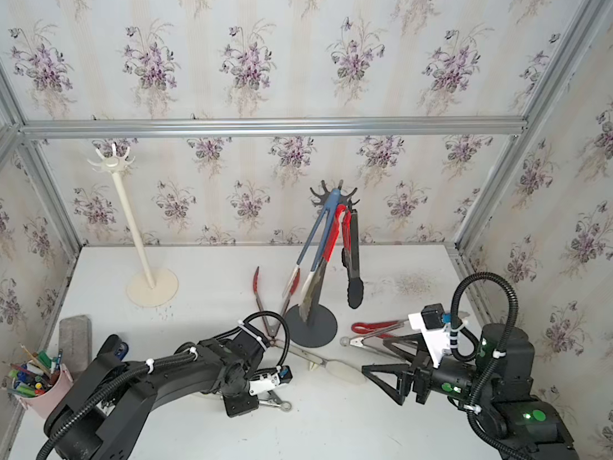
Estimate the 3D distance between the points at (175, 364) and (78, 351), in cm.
50.1
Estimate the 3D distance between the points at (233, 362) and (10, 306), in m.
0.617
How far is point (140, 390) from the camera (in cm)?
48.3
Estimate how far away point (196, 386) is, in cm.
60.1
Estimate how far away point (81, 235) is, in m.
1.237
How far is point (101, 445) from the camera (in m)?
0.464
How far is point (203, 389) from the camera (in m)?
0.626
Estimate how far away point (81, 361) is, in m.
0.952
